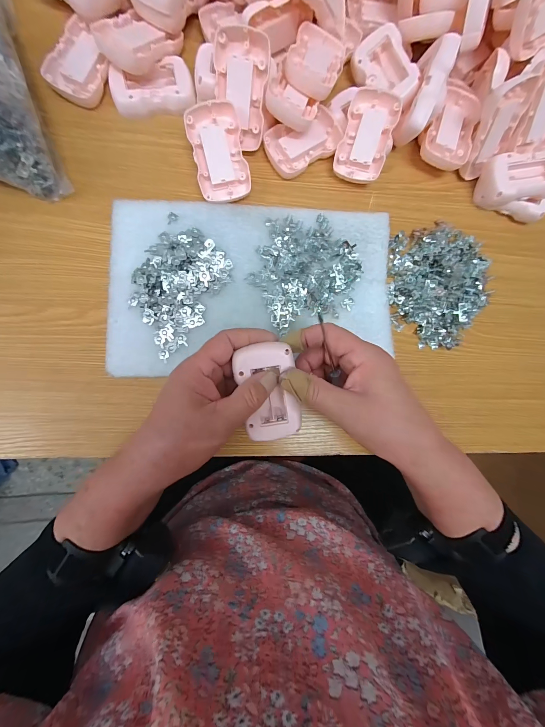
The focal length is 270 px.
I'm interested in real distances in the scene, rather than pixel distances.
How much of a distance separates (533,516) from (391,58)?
4.124 ft

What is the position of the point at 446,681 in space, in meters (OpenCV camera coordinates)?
(0.107, 0.196, 0.167)

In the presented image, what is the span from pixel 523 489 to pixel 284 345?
117.8cm

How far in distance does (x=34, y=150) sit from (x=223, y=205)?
7.04 inches

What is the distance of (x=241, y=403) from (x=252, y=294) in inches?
5.49

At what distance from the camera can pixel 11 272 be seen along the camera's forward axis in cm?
28.0

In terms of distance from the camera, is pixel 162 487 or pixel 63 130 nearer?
pixel 162 487

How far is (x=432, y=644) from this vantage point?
186 millimetres

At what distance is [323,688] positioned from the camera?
0.170m

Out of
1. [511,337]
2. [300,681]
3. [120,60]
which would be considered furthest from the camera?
[511,337]

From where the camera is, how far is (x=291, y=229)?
0.993 feet

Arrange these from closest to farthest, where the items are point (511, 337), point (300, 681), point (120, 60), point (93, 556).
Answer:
1. point (300, 681)
2. point (93, 556)
3. point (120, 60)
4. point (511, 337)

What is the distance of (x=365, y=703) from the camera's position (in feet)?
0.525

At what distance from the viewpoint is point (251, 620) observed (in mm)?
204

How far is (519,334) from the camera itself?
35.1cm

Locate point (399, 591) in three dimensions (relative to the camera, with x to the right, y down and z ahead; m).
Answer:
(0.105, 0.188, 0.224)

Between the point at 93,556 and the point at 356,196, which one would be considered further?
the point at 356,196

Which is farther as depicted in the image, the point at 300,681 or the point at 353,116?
the point at 353,116

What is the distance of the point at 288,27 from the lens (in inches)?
11.73

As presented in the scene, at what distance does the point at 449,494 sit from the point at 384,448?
2.33 inches

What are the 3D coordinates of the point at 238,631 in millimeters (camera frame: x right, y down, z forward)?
(-25, 194, 197)

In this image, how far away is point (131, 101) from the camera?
11.34 inches

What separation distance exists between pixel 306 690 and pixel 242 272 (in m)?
0.332
